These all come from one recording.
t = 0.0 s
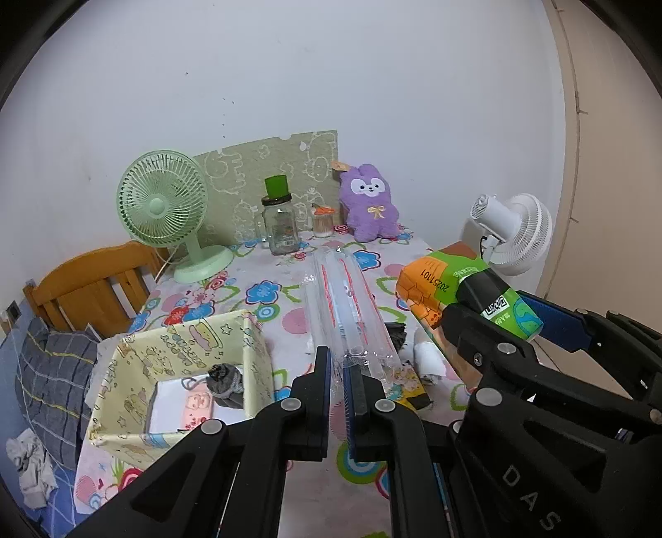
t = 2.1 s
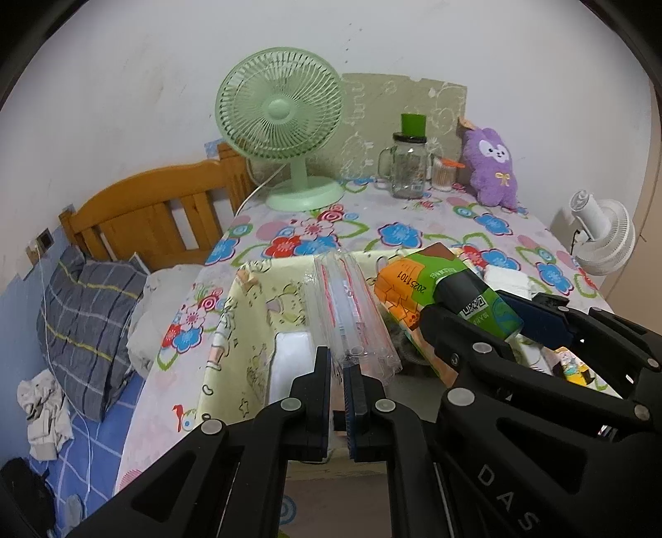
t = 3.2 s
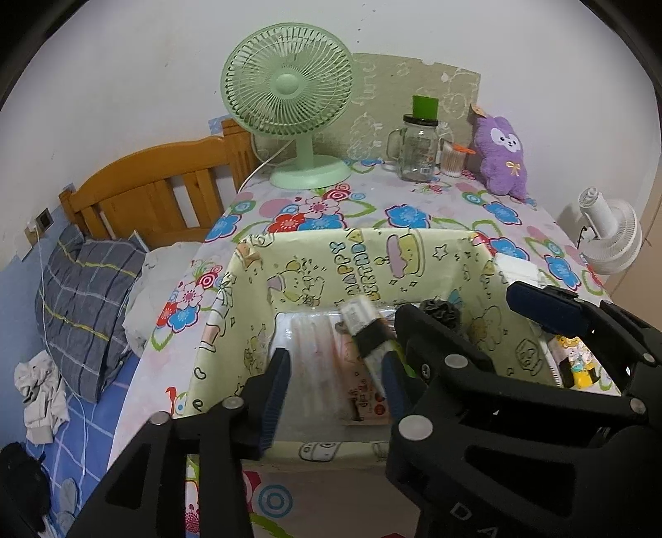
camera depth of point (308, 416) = 17.8 centimetres.
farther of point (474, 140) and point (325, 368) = Point (474, 140).
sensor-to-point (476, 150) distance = 48.2 centimetres.
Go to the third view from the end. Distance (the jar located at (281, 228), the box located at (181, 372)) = 38.9 centimetres.
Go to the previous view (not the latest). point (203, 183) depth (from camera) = 58.4 centimetres.
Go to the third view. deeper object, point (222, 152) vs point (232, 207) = Point (222, 152).
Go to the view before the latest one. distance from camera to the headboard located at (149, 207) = 61.8 centimetres.
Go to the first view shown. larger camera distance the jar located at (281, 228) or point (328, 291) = The jar located at (281, 228).
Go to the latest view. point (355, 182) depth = 47.8 centimetres.
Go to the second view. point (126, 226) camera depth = 65.3 centimetres.
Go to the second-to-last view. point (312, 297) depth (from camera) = 15.4 centimetres.
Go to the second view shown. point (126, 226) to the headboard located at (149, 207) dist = 15.5 centimetres.
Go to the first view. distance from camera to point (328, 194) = 69.3 centimetres.
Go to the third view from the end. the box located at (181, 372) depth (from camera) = 29.1 centimetres.
